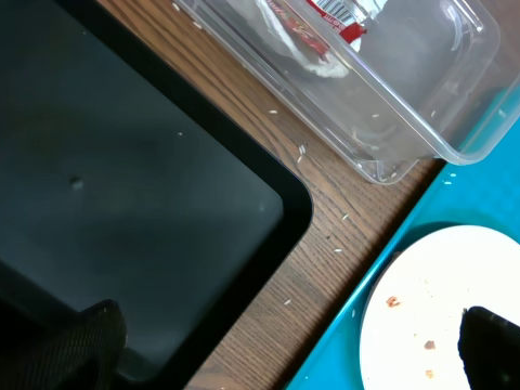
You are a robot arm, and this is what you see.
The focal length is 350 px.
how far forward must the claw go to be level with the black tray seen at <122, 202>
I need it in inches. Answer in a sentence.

The approach depth from the fingertips to the black tray seen at <122, 202> is about 5.6 in.

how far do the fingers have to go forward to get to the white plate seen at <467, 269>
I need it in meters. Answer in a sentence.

Moving straight along its axis, the tool tip reaches the level of the white plate seen at <467, 269> after 0.171 m.

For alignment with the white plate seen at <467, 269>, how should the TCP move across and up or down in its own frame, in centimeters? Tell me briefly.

You'd move 14.9 cm right and 11.6 cm down.

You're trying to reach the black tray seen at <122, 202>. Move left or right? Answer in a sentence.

To grasp the black tray seen at <122, 202>, the jaws have to slide left.

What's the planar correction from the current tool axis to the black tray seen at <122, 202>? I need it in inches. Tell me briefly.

You'd move 4.6 in left and 1.5 in down.

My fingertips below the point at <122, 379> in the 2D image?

No.

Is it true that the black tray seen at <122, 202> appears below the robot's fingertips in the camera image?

No.

